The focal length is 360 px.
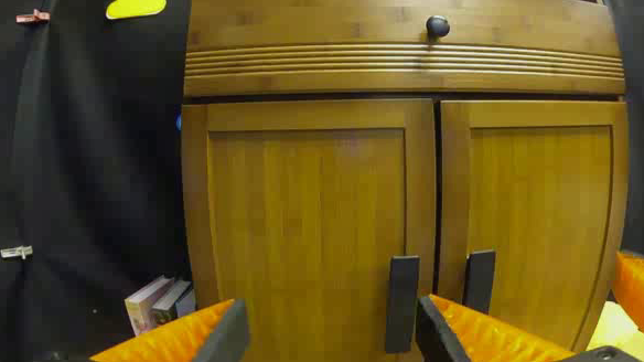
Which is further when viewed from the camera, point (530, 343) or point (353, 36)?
point (353, 36)

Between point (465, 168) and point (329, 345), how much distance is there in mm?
298

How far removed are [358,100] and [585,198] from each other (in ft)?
1.067

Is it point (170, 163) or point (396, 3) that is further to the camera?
point (170, 163)

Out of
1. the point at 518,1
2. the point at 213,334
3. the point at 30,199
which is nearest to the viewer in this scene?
the point at 213,334

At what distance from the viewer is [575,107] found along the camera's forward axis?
34.5 centimetres

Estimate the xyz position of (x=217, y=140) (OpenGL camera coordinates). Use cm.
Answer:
(-11.5, 4.8, -37.4)

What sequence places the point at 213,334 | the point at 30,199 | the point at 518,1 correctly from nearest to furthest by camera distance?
1. the point at 213,334
2. the point at 518,1
3. the point at 30,199

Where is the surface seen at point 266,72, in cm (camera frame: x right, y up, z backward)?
(-6.1, 13.1, -35.8)

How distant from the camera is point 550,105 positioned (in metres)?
0.348

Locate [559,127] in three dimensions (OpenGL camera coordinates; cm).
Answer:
(28.8, 6.4, -35.3)

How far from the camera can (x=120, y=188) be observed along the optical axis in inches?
31.79

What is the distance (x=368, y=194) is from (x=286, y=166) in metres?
0.095

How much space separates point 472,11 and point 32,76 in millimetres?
1046

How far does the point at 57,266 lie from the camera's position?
782mm

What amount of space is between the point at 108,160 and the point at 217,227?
0.601 metres

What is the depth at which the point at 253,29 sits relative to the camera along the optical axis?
353mm

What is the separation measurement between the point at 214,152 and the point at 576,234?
464 millimetres

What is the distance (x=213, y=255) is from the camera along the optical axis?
38.8 cm

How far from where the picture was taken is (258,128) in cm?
36.8

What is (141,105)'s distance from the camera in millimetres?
783

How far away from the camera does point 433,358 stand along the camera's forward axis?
11.8 centimetres
